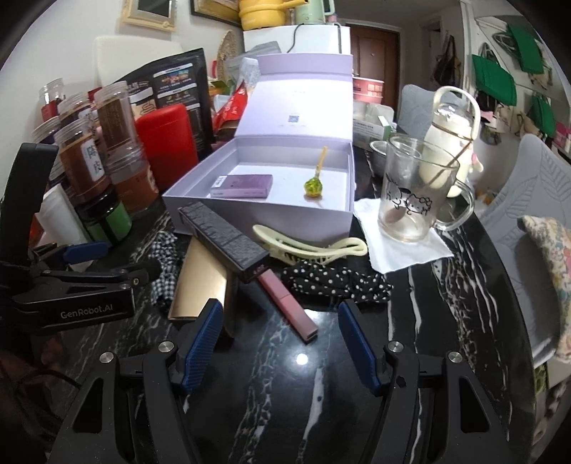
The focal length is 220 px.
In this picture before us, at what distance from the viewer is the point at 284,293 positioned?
0.186 meters

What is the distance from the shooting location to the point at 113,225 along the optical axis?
0.817 feet

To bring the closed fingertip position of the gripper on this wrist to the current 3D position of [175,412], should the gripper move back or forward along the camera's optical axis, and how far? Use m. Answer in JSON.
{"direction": "back", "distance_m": 0.085}

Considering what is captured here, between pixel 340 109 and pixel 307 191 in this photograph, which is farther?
pixel 340 109

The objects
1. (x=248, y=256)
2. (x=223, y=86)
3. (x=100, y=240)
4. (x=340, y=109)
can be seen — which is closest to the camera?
(x=248, y=256)

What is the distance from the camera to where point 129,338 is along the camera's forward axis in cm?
16.5

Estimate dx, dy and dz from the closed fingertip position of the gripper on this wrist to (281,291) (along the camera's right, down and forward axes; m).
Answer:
(-0.001, 0.004, 0.058)

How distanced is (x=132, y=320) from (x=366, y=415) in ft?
0.752

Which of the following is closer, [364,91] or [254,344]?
[254,344]

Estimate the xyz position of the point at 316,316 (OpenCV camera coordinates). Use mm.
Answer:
(31, 63, 181)

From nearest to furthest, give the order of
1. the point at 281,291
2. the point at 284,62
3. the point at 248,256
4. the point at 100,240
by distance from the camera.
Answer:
1. the point at 248,256
2. the point at 281,291
3. the point at 100,240
4. the point at 284,62

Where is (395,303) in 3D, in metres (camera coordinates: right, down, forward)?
(0.108, 0.056, 0.181)

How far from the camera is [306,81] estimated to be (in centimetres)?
39.1

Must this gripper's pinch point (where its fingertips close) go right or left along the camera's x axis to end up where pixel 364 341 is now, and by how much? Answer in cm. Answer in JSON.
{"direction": "right", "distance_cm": 3.4}

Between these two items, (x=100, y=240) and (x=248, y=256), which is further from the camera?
(x=100, y=240)

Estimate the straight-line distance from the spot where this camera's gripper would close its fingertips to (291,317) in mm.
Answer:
48

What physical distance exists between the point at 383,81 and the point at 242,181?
387.6 centimetres

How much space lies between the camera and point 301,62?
378 mm

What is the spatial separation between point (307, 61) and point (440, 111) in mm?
317

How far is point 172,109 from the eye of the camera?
0.285 meters

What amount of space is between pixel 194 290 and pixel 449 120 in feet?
1.330

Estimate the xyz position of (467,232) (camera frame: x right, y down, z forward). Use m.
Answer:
(0.280, -0.016, 0.242)

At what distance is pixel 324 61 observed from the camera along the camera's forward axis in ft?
1.195

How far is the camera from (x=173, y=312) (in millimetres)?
147

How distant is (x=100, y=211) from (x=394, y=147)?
366mm

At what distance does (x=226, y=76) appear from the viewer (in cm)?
55.2

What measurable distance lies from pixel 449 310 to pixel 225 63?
82.2cm
